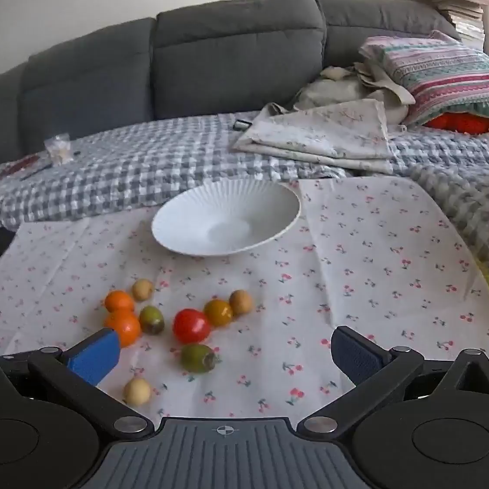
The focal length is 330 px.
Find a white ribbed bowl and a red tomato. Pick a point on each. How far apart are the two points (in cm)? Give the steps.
White ribbed bowl: at (226, 216), depth ≈ 51.9 cm
Red tomato: at (190, 326), depth ≈ 31.7 cm
Gap in the image plane ≈ 13.5 cm
Depth gap = 51.9 - 31.7 = 20.2 cm
Total distance = √(gap in the image plane² + depth gap²) = √(13.5² + 20.2²) = 24.3 cm
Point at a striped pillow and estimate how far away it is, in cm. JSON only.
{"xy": [444, 73], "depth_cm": 53.9}
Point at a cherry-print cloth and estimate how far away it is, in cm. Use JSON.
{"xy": [372, 258], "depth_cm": 38.7}
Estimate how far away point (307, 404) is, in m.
0.25
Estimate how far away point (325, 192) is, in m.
0.52
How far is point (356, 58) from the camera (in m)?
0.86
